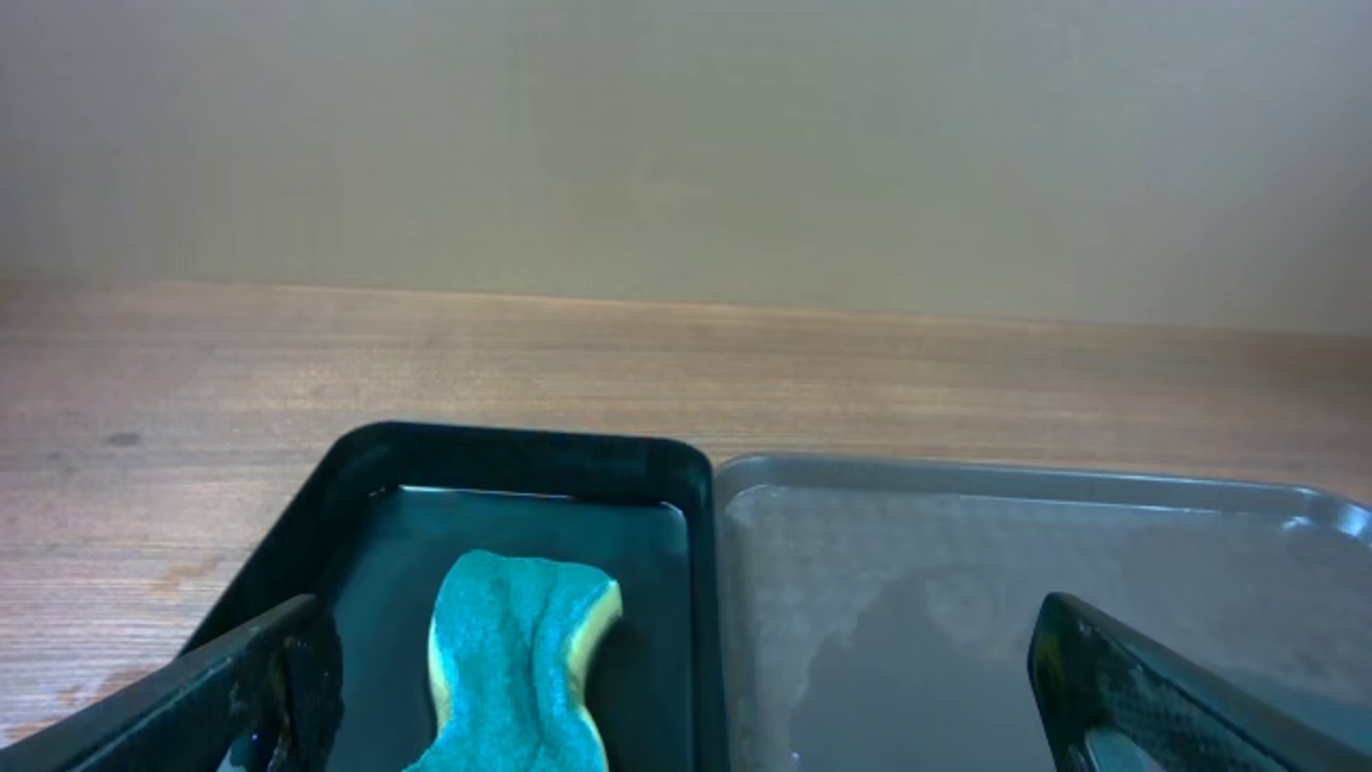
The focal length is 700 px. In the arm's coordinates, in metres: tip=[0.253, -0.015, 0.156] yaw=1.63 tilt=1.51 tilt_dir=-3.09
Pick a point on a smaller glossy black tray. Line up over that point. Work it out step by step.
Smaller glossy black tray: at (517, 459)
Spot straight below the gripper: below the image
Offset right in the image ≈ -0.075 m
Offset up in the image ≈ 0.225 m
Image right, in the arm's axes = (cos(yaw), sin(yaw)) = (cos(1.63), sin(1.63)) = (-0.059, 0.998)
Image up, in the arm's axes = (-sin(yaw), cos(yaw)) = (-0.998, -0.059)
Move = offset right · image right + offset up · image up = -0.075 · (-0.059, 0.998) + 0.225 · (-0.998, -0.059) = (-0.220, -0.088) m
New position = tip + move = (0.253, -0.015) + (-0.220, -0.088) = (0.033, -0.103) m
Distance to move = √((-0.220)² + (-0.088)²) = 0.237 m
Lined up before the move (within 0.02 m)? 0.237 ≥ 0.02, so no
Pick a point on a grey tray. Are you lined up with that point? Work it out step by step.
Grey tray: at (1030, 515)
Spot straight below the gripper: below the image
Offset right in the image ≈ 0.211 m
Offset up in the image ≈ 0.240 m
Image right, in the arm's axes = (cos(yaw), sin(yaw)) = (cos(1.63), sin(1.63)) = (-0.059, 0.998)
Image up, in the arm's axes = (-sin(yaw), cos(yaw)) = (-0.998, -0.059)
Move = offset right · image right + offset up · image up = 0.211 · (-0.059, 0.998) + 0.240 · (-0.998, -0.059) = (-0.252, 0.196) m
New position = tip + move = (0.253, -0.015) + (-0.252, 0.196) = (0.001, 0.181) m
Distance to move = √((-0.252)² + 0.196²) = 0.319 m
Lined up (within 0.02 m)? 0.319 ≥ 0.02, so no
